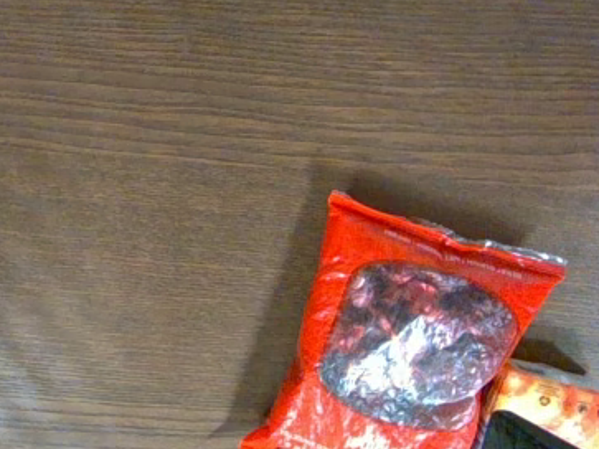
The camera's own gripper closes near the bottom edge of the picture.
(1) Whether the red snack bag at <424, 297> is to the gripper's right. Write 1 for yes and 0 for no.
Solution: 1
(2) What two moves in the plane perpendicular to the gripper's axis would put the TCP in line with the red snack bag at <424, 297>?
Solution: right: 9.3 centimeters, down: 5.4 centimeters
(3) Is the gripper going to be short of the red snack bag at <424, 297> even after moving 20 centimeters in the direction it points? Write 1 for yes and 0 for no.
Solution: 0
